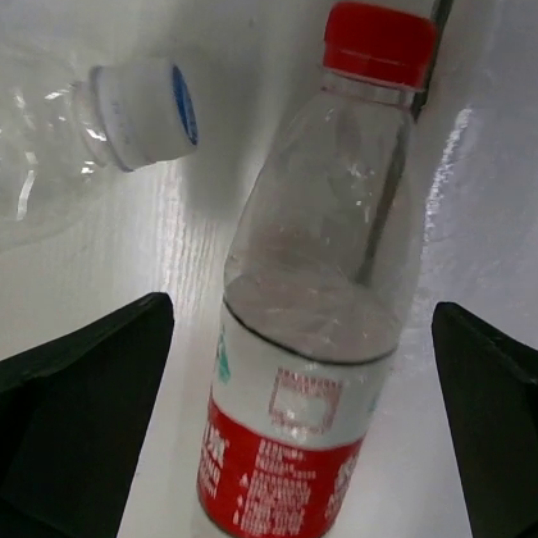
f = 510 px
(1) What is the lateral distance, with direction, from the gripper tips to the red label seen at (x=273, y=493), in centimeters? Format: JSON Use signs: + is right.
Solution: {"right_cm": -1.0}
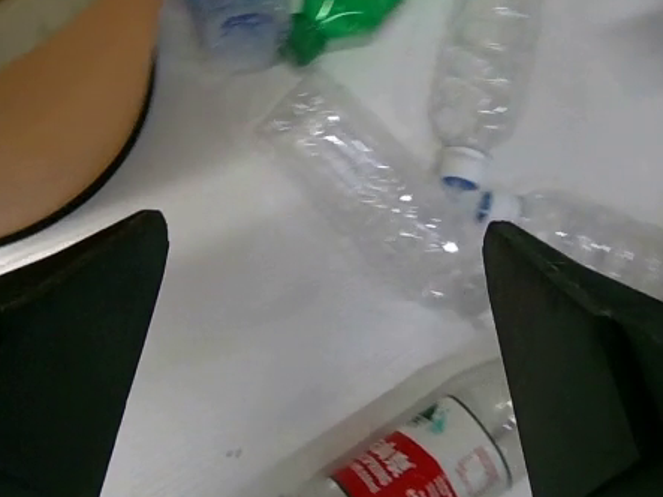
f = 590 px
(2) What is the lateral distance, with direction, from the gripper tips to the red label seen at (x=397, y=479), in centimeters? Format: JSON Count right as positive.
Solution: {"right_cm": 3.5}
